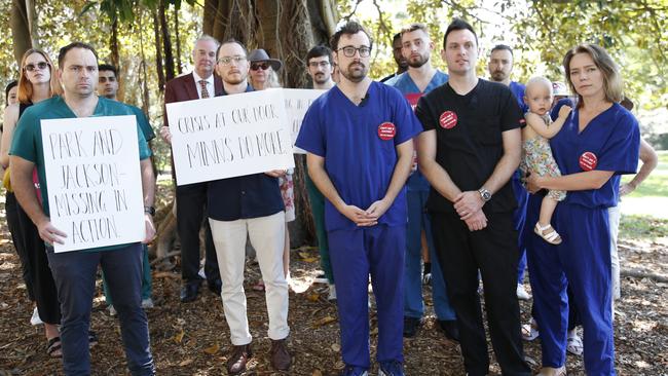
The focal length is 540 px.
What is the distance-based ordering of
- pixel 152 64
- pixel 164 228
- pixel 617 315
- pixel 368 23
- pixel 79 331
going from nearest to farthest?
pixel 79 331
pixel 617 315
pixel 164 228
pixel 368 23
pixel 152 64

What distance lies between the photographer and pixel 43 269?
388cm

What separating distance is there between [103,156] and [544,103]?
8.63 ft

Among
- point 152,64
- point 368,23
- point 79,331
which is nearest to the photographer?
point 79,331

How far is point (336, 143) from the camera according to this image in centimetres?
317

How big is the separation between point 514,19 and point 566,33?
1051mm

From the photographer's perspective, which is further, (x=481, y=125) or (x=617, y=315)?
(x=617, y=315)

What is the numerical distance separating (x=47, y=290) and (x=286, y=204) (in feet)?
6.41

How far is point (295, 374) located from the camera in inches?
139

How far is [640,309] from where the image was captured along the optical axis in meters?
4.61

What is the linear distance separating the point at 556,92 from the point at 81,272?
3.62 meters

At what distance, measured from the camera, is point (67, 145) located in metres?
2.90

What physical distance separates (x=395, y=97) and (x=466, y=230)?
0.90 metres

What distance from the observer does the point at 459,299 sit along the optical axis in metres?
3.28

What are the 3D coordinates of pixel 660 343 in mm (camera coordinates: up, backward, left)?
(-1135, -3910, -2379)

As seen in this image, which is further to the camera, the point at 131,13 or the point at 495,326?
the point at 131,13

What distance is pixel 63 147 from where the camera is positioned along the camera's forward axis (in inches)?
114

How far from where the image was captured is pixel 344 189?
320 centimetres

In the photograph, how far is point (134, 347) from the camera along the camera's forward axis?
3.14 metres

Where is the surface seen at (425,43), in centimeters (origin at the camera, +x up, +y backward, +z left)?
(107, -397, -68)

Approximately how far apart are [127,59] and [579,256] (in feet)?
42.8

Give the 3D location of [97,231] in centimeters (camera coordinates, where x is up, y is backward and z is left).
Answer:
(-24, -294, 130)

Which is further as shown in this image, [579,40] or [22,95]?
[579,40]
